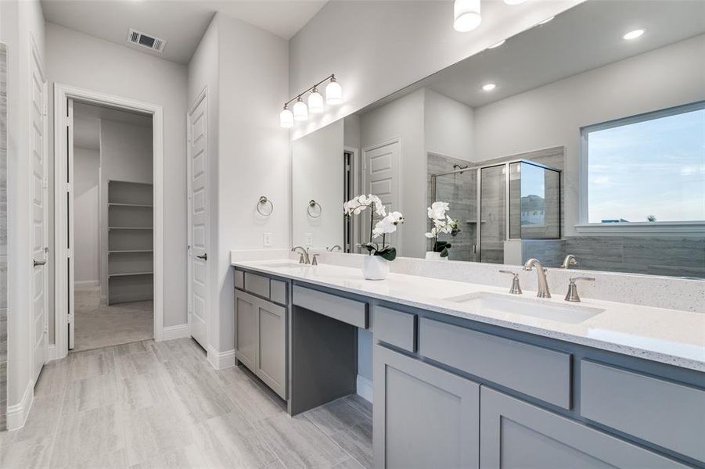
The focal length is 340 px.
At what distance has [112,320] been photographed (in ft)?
13.5

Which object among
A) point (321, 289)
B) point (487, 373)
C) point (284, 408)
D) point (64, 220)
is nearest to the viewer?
point (487, 373)

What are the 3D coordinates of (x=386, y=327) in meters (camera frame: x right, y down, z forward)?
(0.14, 0.37, 1.34)

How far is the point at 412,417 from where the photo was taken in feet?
4.09

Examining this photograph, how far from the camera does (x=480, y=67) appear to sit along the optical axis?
64.7 inches

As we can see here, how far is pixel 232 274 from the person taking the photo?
279 cm

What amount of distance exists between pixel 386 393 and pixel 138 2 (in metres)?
3.30

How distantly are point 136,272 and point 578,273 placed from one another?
19.2 feet

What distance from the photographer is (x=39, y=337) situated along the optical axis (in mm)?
2543

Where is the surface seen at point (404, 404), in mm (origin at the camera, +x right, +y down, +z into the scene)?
(196, 644, 1282)

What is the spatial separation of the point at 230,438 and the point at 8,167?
1.89 meters

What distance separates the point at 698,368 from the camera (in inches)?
25.5

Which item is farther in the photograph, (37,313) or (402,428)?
(37,313)

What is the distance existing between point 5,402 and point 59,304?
131cm

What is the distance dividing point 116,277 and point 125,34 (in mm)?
3589

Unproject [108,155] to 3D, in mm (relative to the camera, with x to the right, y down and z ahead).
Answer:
(-3557, -1157, 4934)

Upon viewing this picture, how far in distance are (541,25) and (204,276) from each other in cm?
295

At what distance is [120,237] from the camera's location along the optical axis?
530 cm

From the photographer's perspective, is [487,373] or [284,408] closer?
[487,373]

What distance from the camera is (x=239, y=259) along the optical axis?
2.79 meters

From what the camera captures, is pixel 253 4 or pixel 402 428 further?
pixel 253 4

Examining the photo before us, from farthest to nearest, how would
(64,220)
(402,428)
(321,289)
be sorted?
1. (64,220)
2. (321,289)
3. (402,428)

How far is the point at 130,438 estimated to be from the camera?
70.3 inches
